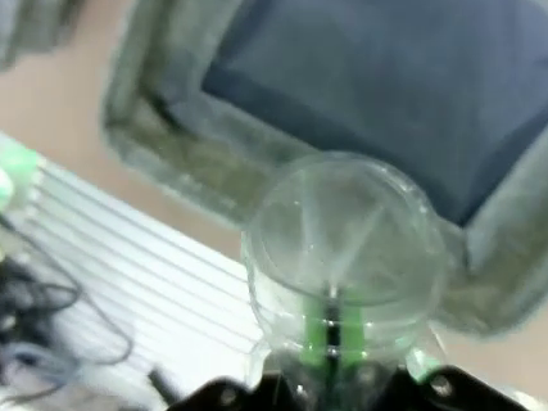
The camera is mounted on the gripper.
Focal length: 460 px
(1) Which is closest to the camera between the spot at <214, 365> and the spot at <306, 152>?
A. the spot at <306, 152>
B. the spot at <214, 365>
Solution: A
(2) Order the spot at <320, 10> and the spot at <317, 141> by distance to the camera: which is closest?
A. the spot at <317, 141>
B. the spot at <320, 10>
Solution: B
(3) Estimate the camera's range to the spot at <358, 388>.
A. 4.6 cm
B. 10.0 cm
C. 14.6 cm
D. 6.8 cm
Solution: B
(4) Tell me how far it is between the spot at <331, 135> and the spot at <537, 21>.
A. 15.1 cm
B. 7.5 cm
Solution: A
